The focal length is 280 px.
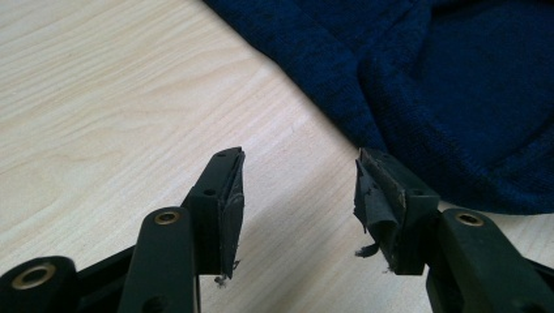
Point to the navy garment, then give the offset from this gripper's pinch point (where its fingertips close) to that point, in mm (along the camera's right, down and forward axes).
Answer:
(446,78), offset (91, -54, 54)

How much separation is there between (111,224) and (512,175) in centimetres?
18.8

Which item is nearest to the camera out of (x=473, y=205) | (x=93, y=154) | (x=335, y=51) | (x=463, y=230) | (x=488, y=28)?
(x=463, y=230)

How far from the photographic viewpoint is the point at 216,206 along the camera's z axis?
0.07 metres

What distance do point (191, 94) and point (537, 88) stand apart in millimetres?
202

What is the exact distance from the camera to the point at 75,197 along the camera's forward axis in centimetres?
12.7

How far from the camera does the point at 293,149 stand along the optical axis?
143mm

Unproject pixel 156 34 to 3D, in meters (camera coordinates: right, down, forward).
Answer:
(-0.079, -0.079, 0.183)

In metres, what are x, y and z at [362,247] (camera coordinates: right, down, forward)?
(0.036, 0.038, 0.120)

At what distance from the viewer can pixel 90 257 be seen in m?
0.12

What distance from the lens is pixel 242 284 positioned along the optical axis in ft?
0.37

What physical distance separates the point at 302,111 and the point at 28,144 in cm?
14.0

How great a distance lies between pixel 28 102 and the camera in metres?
0.15

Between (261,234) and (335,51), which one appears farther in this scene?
(335,51)

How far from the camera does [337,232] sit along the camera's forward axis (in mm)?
123

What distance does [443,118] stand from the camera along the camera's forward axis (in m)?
0.15

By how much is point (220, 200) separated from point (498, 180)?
0.424 ft

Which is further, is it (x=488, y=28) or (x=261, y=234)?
(x=488, y=28)
